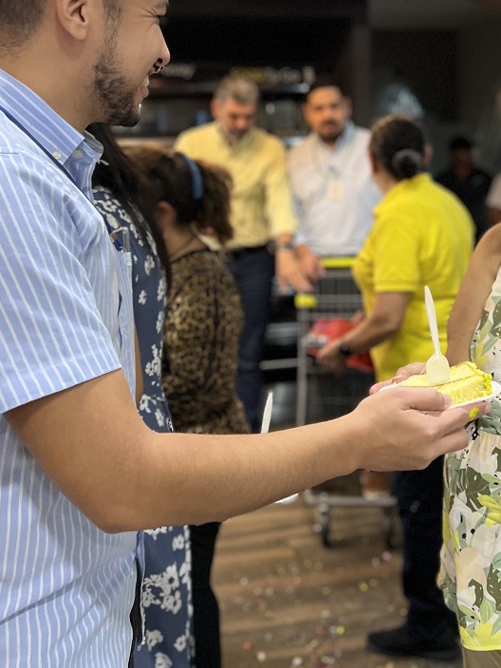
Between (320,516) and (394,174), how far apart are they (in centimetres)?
161

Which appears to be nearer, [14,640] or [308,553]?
[14,640]

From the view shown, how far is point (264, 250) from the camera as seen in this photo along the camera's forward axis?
503cm

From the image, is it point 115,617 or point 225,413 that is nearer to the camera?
point 115,617

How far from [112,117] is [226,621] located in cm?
255

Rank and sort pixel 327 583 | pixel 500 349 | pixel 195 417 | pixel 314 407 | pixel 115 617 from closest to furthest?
pixel 115 617, pixel 500 349, pixel 195 417, pixel 327 583, pixel 314 407

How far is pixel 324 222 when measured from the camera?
5.03 metres

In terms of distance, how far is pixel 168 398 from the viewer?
218 centimetres

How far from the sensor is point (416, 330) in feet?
9.49

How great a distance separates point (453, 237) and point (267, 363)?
3108 millimetres

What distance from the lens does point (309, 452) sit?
1.02m

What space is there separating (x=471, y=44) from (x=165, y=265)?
8.24m

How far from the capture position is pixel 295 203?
509 cm

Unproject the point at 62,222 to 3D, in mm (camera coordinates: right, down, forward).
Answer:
(-186, -112, 942)

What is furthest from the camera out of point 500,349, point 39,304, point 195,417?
point 195,417

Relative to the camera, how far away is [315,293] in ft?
14.4

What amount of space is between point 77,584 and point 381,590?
8.58 ft

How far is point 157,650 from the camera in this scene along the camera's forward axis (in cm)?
194

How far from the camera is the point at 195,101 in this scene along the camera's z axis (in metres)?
6.38

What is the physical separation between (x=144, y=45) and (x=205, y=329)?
1.17 metres

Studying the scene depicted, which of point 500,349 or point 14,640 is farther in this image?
point 500,349

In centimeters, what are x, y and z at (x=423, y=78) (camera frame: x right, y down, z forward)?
(180, -267, 944)

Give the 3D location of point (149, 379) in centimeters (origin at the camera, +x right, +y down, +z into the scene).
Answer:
(-19, 8, 183)
